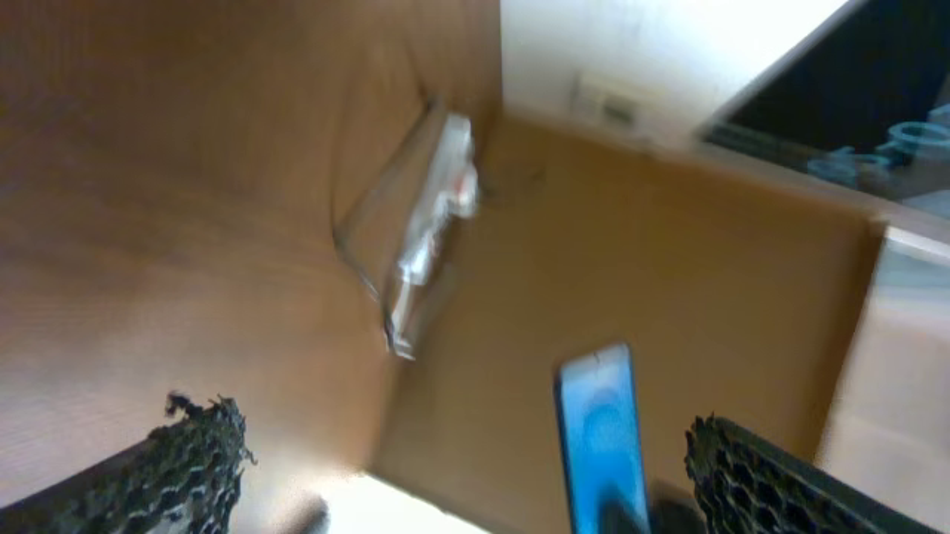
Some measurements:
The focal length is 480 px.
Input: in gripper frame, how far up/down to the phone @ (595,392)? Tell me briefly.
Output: It's 161 millimetres down.
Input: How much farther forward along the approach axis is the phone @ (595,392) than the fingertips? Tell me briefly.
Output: 202 millimetres forward.
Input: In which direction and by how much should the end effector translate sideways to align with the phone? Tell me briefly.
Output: Estimate: 87 millimetres to the right.
